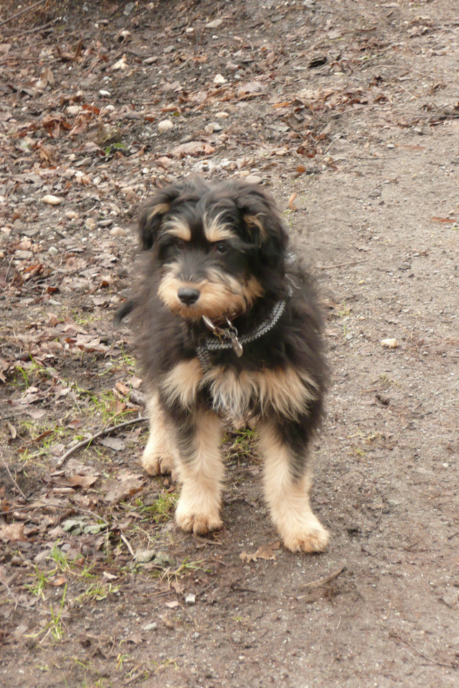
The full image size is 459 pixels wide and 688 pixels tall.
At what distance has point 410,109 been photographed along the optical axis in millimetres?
8164

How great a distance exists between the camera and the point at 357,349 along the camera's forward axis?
5.43m

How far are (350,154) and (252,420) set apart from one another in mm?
4370

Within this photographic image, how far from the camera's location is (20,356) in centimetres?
541

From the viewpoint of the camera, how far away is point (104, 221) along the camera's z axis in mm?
7086

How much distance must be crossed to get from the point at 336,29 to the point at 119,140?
3486mm

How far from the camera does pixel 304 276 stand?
401cm

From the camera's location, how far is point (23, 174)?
779cm

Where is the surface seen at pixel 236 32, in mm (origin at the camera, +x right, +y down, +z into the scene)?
(93, -4215, 9812)

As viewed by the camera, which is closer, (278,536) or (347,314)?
(278,536)

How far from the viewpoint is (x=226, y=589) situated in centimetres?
372

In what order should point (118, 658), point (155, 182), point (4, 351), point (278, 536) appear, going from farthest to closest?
point (155, 182), point (4, 351), point (278, 536), point (118, 658)

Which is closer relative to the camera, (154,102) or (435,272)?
(435,272)

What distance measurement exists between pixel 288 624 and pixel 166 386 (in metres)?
1.31

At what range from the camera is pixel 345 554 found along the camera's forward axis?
3912mm

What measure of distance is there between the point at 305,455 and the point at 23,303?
323 centimetres

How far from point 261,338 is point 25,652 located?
1.81 metres

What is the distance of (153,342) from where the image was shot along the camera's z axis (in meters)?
3.86

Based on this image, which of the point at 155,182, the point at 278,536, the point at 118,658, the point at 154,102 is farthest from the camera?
the point at 154,102

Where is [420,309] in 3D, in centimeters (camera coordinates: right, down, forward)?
(150, -27, 572)

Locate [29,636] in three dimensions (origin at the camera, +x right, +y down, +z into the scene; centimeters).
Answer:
(-93, 135, 335)

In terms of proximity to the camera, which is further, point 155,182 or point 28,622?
point 155,182

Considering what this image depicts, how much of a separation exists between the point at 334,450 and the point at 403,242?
2.53 metres
